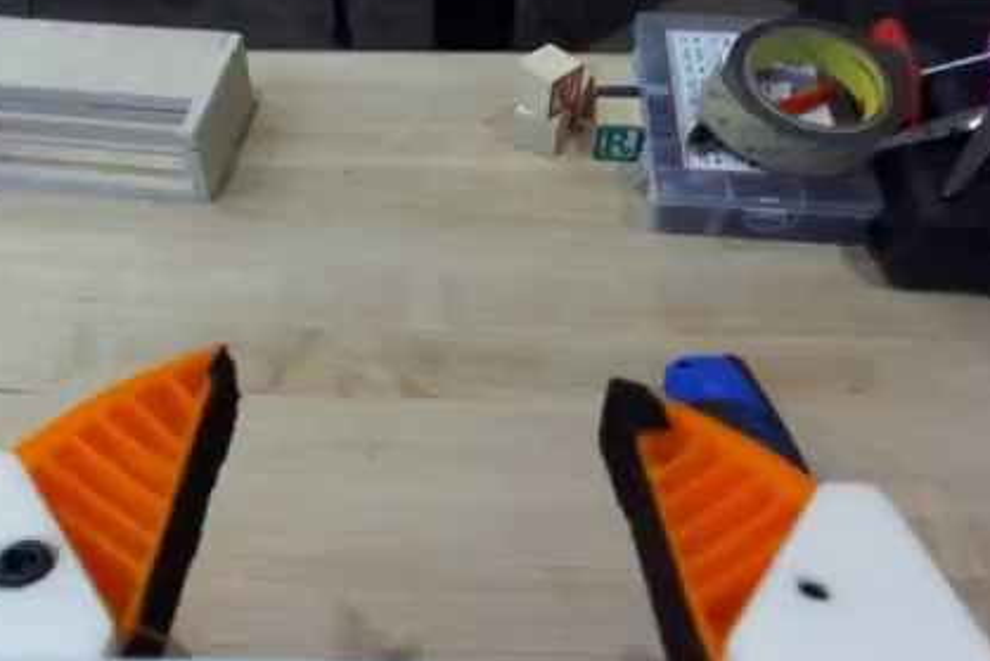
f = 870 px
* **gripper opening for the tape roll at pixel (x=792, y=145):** 4 inches.
